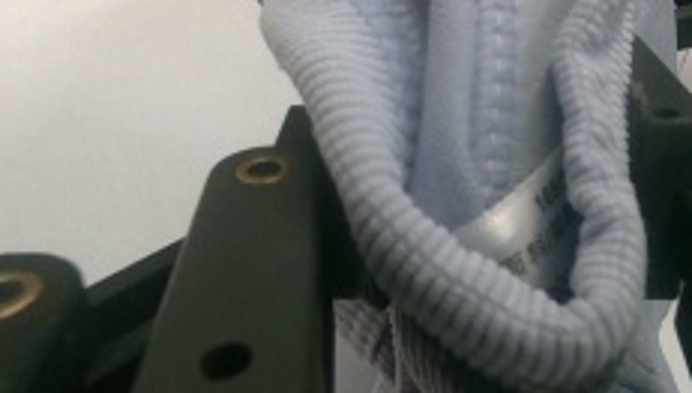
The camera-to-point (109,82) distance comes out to 0.261 m.
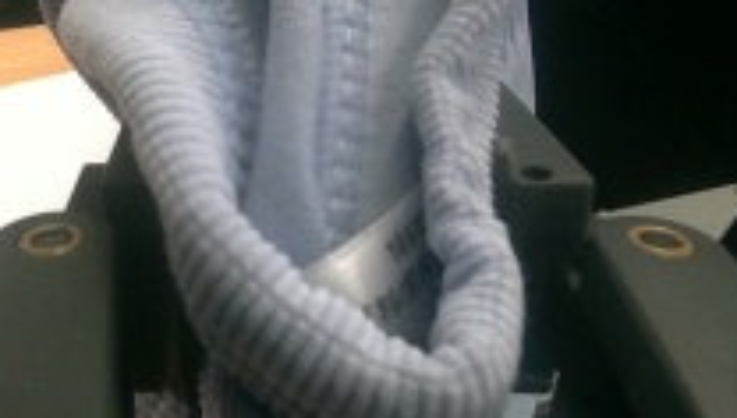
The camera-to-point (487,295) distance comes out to 0.073 m.
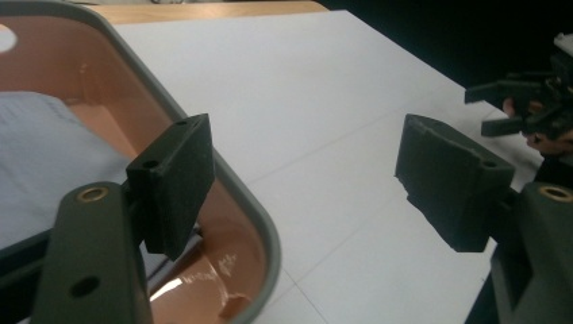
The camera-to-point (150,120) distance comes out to 0.209 m.
